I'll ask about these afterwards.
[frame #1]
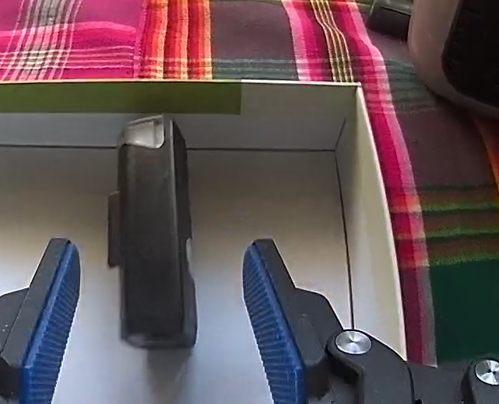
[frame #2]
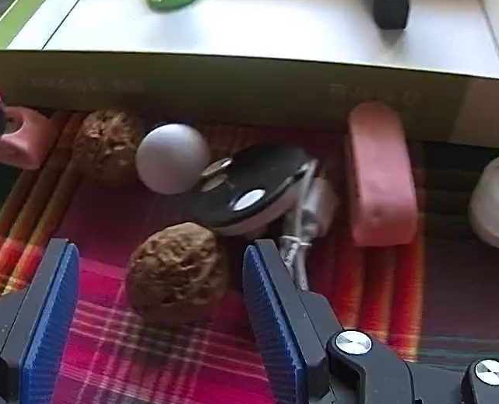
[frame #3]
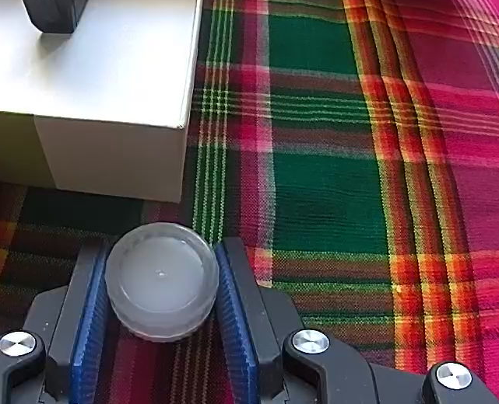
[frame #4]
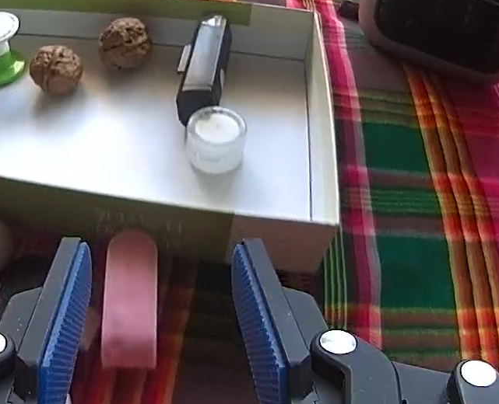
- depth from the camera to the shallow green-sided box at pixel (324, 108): 8.4in
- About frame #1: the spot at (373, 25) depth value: 8.3in
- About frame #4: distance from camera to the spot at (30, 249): 7.1in
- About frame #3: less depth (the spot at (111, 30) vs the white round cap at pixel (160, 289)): the white round cap at pixel (160, 289)
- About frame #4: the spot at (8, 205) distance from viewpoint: 6.7in
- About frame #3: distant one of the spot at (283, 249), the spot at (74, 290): the spot at (283, 249)
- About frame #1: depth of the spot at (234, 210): 6.2in
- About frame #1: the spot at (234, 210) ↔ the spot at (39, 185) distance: 2.7in
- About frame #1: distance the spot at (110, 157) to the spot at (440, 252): 4.8in
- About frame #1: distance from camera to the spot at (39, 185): 6.2in
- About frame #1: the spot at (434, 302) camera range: 5.8in
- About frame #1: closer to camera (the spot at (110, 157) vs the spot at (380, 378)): the spot at (380, 378)
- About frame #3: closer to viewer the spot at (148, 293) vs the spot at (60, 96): the spot at (148, 293)
